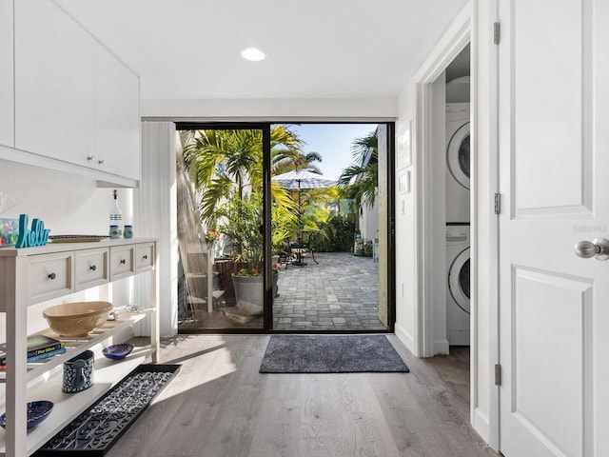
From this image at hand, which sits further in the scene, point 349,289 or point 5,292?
point 349,289

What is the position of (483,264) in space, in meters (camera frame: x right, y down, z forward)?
(0.91, 0.18, 1.83)

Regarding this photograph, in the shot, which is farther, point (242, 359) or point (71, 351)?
point (242, 359)

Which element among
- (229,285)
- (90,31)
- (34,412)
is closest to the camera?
(34,412)

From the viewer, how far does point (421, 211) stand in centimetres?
290

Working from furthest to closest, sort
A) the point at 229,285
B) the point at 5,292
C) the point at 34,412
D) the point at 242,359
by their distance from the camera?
the point at 229,285
the point at 242,359
the point at 34,412
the point at 5,292

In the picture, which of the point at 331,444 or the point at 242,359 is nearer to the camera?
the point at 331,444

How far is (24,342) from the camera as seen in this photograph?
56.6 inches

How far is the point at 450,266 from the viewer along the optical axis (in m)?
3.08

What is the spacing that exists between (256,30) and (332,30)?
47 cm

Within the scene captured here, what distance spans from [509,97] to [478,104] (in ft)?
0.98

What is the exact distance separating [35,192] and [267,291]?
6.69 feet

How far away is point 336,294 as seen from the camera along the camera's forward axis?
386 cm

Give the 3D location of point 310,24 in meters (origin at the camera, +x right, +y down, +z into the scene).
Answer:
(0.04, -1.22, 2.16)

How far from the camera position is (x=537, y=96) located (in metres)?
1.37

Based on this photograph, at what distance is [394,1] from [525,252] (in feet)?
4.82

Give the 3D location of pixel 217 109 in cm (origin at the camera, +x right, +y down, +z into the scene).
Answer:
(-81, -112, 339)

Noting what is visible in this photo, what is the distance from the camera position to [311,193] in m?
3.66

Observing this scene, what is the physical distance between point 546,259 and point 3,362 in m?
2.29

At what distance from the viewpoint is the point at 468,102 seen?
320 centimetres

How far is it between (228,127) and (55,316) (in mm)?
2233

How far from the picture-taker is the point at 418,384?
241 cm

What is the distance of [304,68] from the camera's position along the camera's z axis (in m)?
2.76
